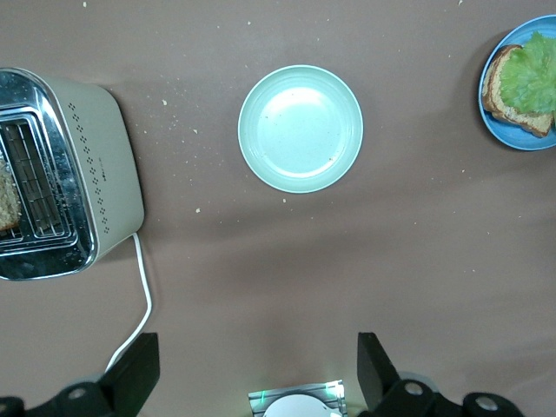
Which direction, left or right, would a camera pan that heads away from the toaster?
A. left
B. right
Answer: B.
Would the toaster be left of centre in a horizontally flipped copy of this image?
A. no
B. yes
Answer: A.
